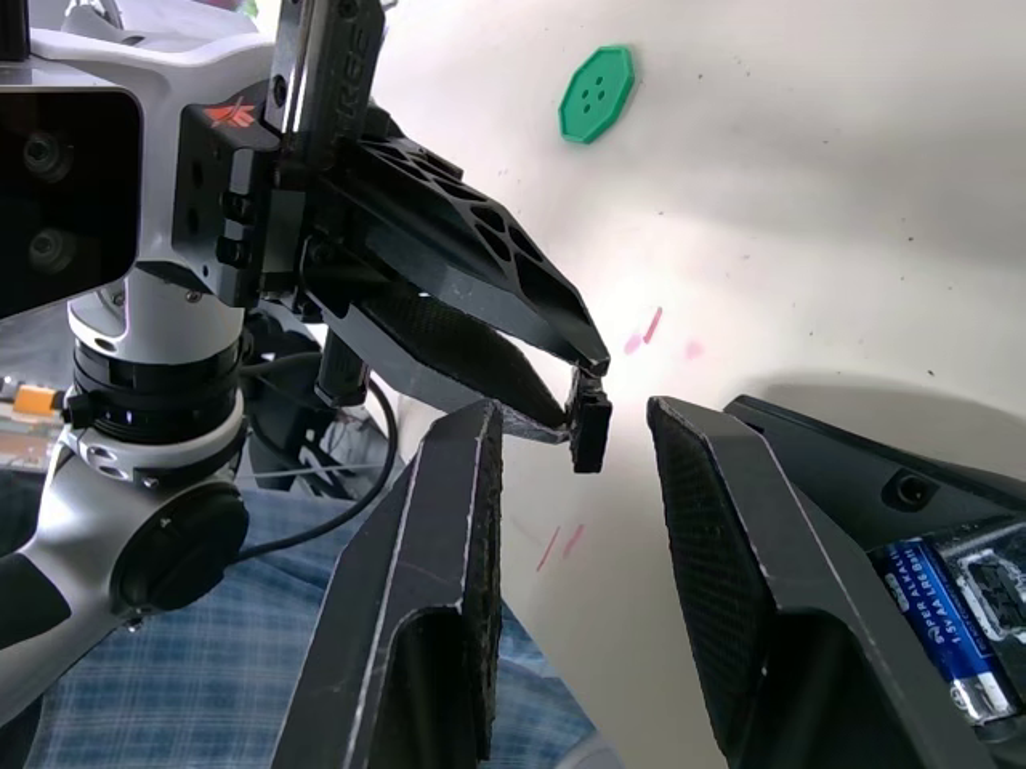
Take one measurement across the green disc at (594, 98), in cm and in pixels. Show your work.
Actual size ≈ 4.7 cm
Edge pixels: (573, 141), (621, 45)
Size in pixels = √((621 - 573)² + (141 - 45)²) = 107 px
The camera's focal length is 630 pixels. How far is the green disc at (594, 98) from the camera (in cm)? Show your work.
Distance = focal length × actual size / size in pixels = 630 × 4.7 / 107 = 27.7 cm
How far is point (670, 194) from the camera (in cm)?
24.6
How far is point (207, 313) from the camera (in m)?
0.23
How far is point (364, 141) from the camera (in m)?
0.13
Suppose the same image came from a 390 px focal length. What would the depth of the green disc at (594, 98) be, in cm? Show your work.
Distance = focal length × actual size / size in pixels = 390 × 4.7 / 107 = 17.1 cm
